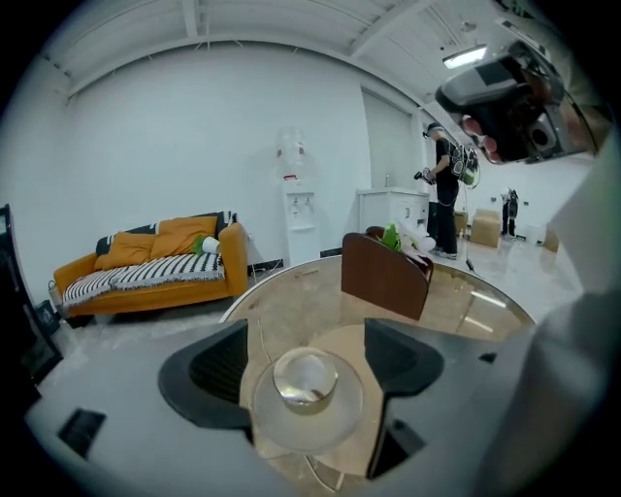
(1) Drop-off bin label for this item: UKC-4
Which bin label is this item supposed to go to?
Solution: It goes to the bin labelled UKC-4.
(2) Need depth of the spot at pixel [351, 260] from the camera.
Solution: About 26.7 cm.
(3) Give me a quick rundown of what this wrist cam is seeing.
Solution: The gripper is over a round table, with its two dark fingers on either side of a small shiny cup on a round base. Behind it are a sofa with cushions and a striped throw, a water dispenser against a white wall, and a white cabinet. Over on the right, people are standing on a glossy floor near some boxes, and a hand is holding a device up close to the camera.
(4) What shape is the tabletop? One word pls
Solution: Round
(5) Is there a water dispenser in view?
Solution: Yes, against the back wall.
